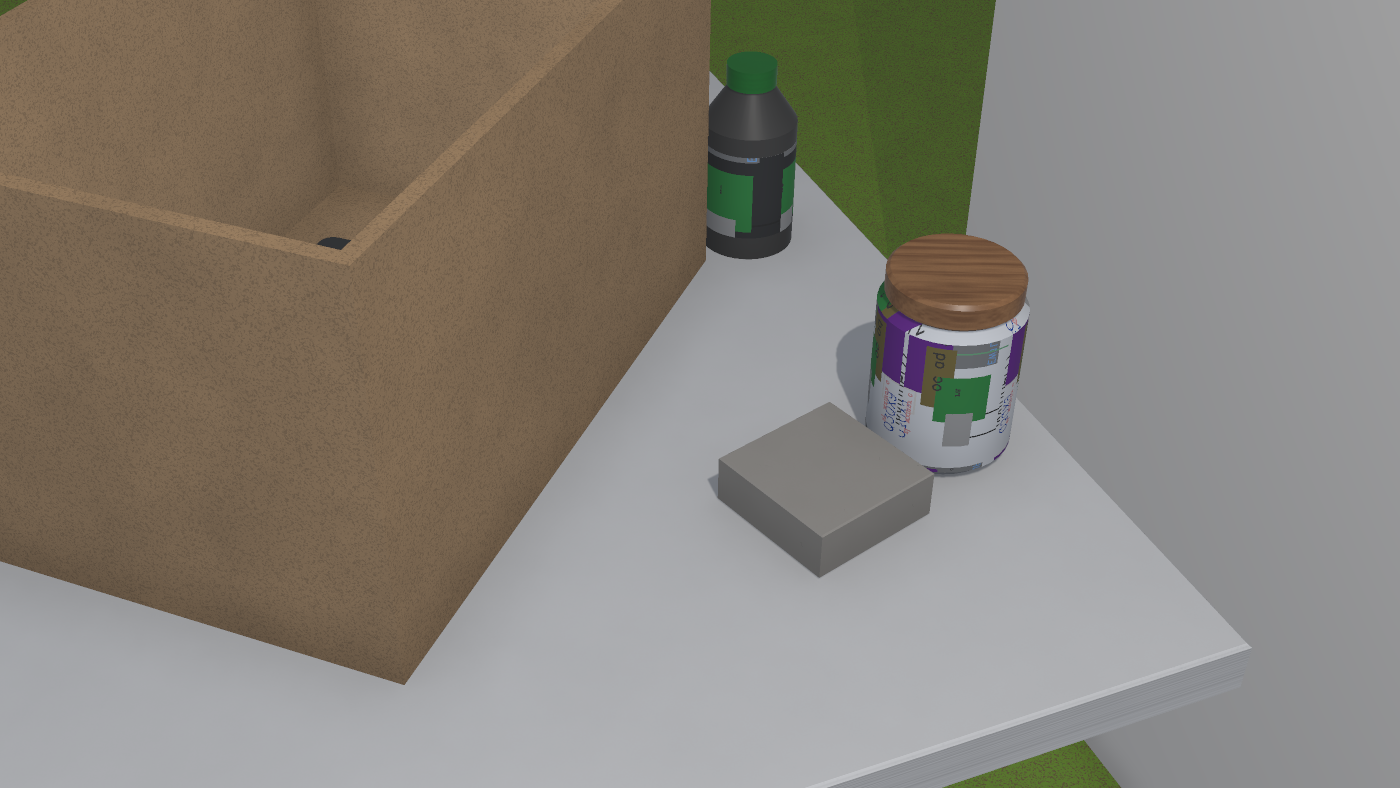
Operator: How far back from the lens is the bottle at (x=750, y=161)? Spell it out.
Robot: ninety-nine centimetres
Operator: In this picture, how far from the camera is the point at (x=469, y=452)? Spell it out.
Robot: seventy-five centimetres
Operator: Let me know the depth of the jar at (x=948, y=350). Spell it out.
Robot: eighty-one centimetres
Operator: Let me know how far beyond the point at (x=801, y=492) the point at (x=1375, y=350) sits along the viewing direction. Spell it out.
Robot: twenty-six centimetres
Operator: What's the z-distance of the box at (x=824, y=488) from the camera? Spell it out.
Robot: eighty-one centimetres
